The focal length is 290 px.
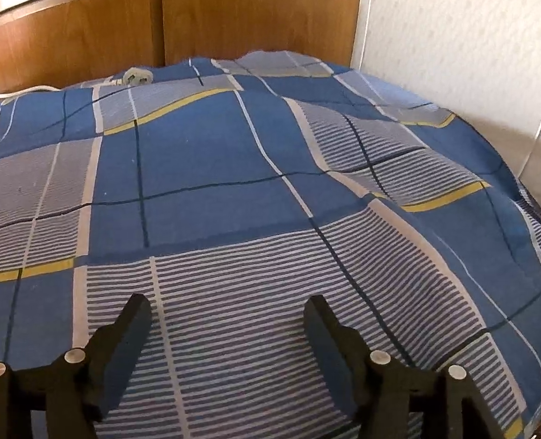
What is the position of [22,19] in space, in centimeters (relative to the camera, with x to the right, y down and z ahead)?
(-36.0, -31.8, 22.9)

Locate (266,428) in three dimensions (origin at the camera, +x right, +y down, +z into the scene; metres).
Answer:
(0.002, 0.073, 0.082)

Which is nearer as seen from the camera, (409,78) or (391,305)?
(391,305)

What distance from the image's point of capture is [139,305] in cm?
9.4

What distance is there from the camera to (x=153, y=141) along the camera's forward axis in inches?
8.53

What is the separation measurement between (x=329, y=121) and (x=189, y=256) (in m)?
0.16

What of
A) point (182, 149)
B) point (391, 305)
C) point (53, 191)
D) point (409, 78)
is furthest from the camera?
point (409, 78)

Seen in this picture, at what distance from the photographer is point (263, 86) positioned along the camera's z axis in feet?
1.12

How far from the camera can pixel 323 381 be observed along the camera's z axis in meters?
0.10

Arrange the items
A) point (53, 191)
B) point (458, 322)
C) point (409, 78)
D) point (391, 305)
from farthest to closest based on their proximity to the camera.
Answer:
point (409, 78) > point (53, 191) > point (391, 305) > point (458, 322)

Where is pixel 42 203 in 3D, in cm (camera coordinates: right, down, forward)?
(-15.4, -1.2, 15.1)

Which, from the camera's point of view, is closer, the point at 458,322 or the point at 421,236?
the point at 458,322

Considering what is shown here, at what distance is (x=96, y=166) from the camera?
187mm

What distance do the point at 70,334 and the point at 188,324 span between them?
5.4cm

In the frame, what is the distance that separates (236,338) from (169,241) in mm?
64

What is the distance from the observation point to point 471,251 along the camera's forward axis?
0.16m

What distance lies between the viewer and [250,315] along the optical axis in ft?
0.39

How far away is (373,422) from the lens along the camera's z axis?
0.168ft

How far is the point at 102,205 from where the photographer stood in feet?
0.51

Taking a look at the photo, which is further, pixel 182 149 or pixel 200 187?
pixel 182 149

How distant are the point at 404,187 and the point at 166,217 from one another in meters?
0.17

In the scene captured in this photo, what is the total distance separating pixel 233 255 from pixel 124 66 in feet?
1.35

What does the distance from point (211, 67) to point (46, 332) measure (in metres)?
0.41
